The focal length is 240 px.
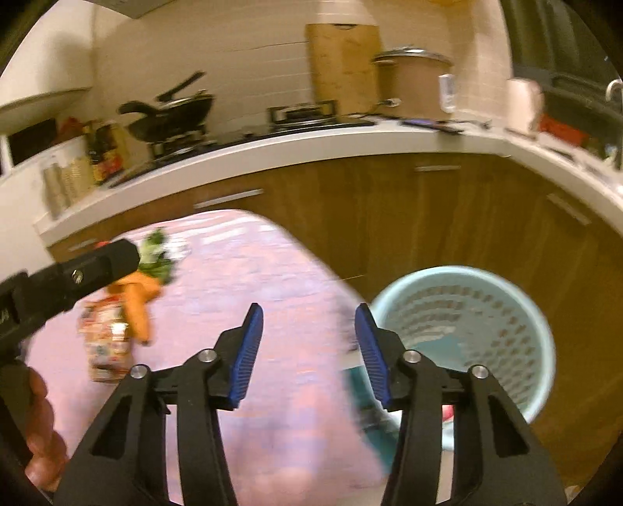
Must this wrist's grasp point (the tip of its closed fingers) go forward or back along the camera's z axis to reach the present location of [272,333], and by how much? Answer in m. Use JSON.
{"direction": "forward", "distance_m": 0.091}

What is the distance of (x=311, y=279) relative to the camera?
0.909ft

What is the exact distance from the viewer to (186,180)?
0.430 metres

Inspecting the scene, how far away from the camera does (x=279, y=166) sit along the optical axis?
45.1 centimetres

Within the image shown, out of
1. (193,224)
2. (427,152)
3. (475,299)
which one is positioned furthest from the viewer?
(427,152)

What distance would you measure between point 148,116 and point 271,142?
0.379 metres

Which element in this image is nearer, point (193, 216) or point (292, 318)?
point (292, 318)

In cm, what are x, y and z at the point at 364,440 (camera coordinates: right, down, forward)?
(4.2, 14.4, 14.1)

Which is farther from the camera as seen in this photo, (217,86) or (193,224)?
(217,86)

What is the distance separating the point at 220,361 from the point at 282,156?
0.433 m

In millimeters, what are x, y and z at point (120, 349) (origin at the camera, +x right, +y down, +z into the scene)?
(-202, 102, 179)

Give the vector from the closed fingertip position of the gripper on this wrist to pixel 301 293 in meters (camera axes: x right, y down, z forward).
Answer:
(-0.011, 0.007, 0.129)

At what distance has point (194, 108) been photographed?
1.776 ft

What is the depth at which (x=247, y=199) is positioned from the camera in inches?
19.30

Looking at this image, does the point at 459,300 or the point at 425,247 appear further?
the point at 425,247

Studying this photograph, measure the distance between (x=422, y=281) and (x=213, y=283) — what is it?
29.5cm

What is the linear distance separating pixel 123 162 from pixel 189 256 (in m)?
0.876

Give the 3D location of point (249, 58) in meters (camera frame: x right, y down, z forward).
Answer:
(-0.249, -0.798, 0.713)

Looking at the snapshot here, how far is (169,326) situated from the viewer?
239mm

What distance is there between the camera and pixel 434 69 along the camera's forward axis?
464 mm

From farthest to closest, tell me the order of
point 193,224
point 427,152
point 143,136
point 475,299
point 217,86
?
point 217,86 → point 143,136 → point 427,152 → point 193,224 → point 475,299

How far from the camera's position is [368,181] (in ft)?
1.676

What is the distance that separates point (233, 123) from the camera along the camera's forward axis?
0.870 metres

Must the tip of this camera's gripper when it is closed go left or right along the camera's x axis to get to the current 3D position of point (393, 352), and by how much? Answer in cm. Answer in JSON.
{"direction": "right", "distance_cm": 2.9}

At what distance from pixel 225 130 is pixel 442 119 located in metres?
0.837

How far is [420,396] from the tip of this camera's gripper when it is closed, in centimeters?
8.0

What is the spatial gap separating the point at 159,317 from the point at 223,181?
30.7cm
